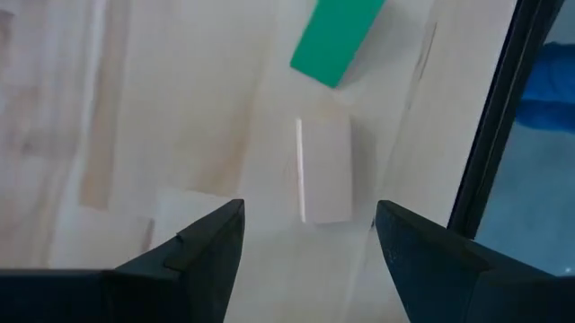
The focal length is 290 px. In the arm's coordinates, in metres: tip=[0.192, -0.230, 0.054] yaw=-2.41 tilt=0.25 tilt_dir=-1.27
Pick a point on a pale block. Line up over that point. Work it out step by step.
Pale block: pixel (324, 170)
Going straight down, the gripper lands at: (292, 178)
Error right in the picture: about 0.021 m
Error up in the picture: about 0.004 m
Picture right, in the arm's axes = (cos(yaw), sin(yaw)) = (cos(-2.41), sin(-2.41)) = (-0.744, -0.668)
Picture up, in the arm's axes = (-sin(yaw), cos(yaw)) = (0.668, -0.744)
Move = error right * picture right + error up * picture up = 0.021 * (-0.744, -0.668) + 0.004 * (0.668, -0.744) = (-0.013, -0.017) m
Target = tip + move = (0.192, -0.230) + (-0.013, -0.017) = (0.179, -0.247) m
Distance to move = sqrt((-0.013)^2 + (-0.017)^2) = 0.021 m
Lined up before the move (within 0.02 m)? 0.021 >= 0.02, so no
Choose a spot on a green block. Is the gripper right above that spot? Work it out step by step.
Green block: pixel (337, 40)
Going straight down, the gripper lands at: (292, 178)
Error right in the picture: about 0.023 m
Error up in the picture: about 0.081 m
Picture right, in the arm's axes = (cos(yaw), sin(yaw)) = (cos(-2.41), sin(-2.41)) = (-0.744, -0.668)
Picture up, in the arm's axes = (-sin(yaw), cos(yaw)) = (0.668, -0.744)
Move = error right * picture right + error up * picture up = 0.023 * (-0.744, -0.668) + 0.081 * (0.668, -0.744) = (0.037, -0.076) m
Target = tip + move = (0.192, -0.230) + (0.037, -0.076) = (0.229, -0.306) m
Distance to move = sqrt(0.037^2 + (-0.076)^2) = 0.085 m
Lined up (within 0.02 m)? 0.085 >= 0.02, so no
